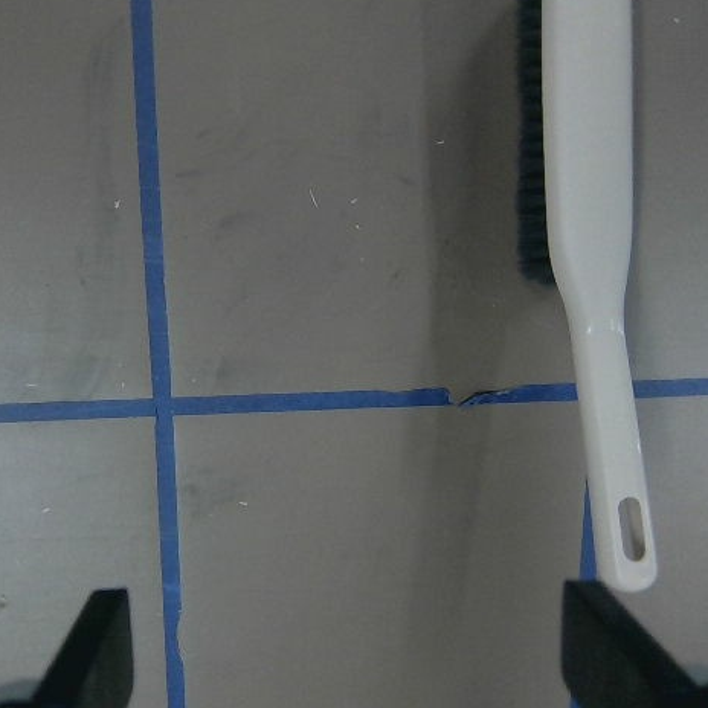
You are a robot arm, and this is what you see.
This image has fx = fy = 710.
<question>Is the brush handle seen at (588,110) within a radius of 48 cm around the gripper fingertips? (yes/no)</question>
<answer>Yes</answer>
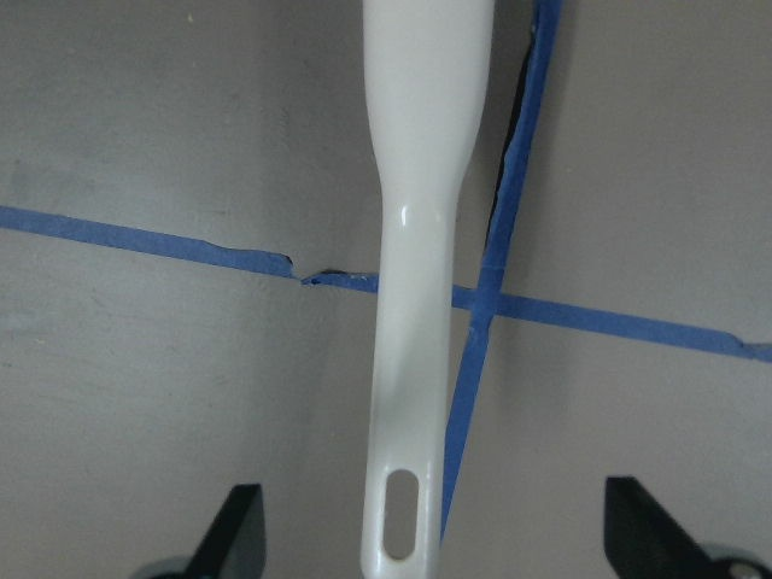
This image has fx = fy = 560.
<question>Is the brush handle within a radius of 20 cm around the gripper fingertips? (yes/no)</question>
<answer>Yes</answer>
